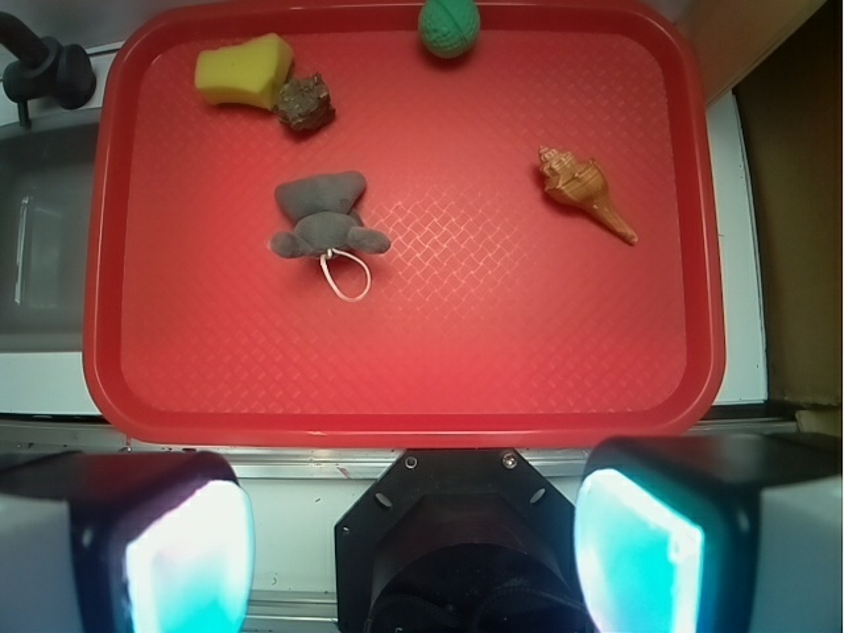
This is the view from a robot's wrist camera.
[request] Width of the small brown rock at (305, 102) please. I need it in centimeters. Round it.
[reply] 4 centimeters
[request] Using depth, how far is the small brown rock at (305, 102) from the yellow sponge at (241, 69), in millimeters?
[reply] 53 millimeters
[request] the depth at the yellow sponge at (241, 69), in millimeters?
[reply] 292 millimeters
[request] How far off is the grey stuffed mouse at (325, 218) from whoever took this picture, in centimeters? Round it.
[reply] 27 centimeters
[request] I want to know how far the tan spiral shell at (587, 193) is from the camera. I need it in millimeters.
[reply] 285 millimeters
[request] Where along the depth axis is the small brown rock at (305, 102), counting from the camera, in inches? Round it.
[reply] 11 inches
